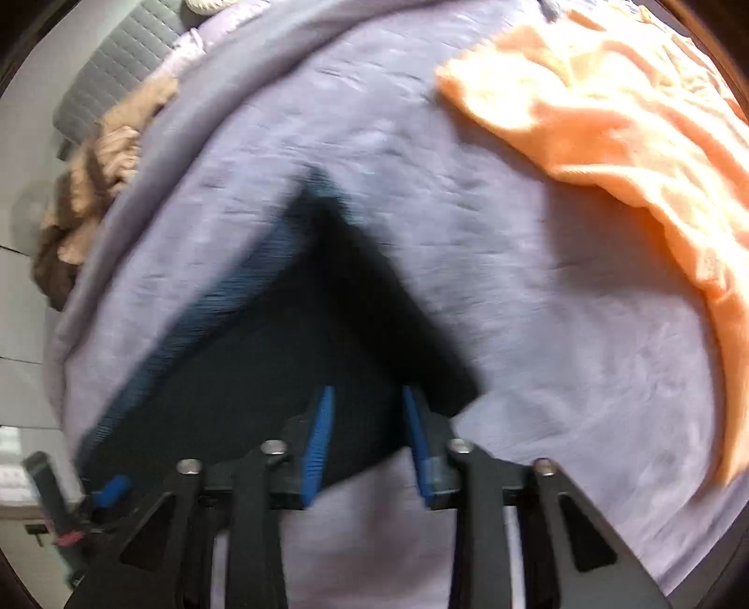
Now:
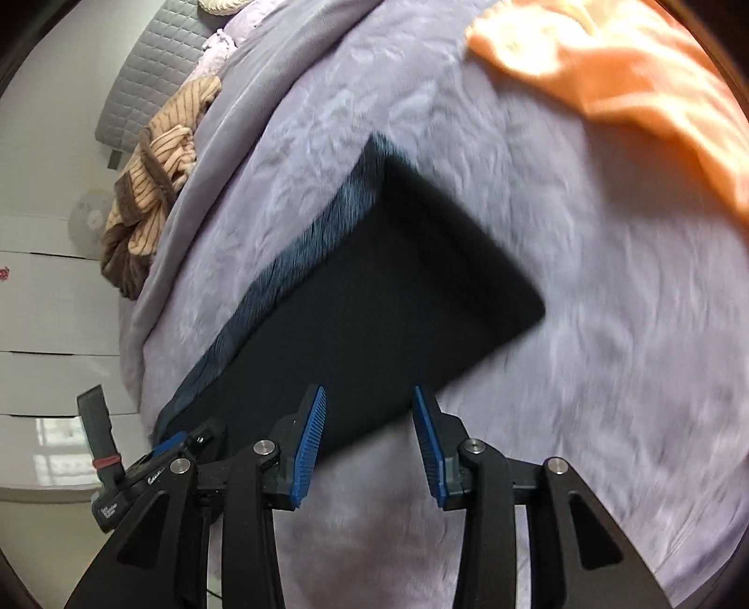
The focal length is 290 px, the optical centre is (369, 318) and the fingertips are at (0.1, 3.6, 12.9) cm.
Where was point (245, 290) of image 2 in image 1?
[168, 323]
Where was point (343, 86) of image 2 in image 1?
[296, 112]
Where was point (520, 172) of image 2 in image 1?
[470, 232]
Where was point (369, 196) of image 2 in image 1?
[303, 242]
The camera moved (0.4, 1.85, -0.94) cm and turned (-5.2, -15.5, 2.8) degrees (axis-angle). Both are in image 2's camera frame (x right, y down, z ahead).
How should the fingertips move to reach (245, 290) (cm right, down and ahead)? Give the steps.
Same point in image 1: (168, 323)
Lens distortion: too large to triangulate
Estimated depth ≈ 26.2 cm
Right of the camera ≈ -12.0 cm
Down from the camera ≈ -2.7 cm
From the fingertips = (right, down, depth) - fingertips = (-12.0, -2.7, 26.2) - (0.1, 3.6, 12.9) = (-12.1, -6.3, 13.3) cm
Between the fingers? no
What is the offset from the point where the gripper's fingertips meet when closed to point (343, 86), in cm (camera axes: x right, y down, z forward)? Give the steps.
Same point in image 1: (296, 112)
Lens distortion: too large to triangulate
Estimated depth ≈ 19.4 cm
Right of the camera ≈ -2.3 cm
Down from the camera ≈ -20.5 cm
From the fingertips = (right, down, depth) - fingertips = (-2.3, -20.5, 19.4) - (0.1, 3.6, 12.9) = (-2.4, -24.1, 6.5) cm
Between the fingers? no
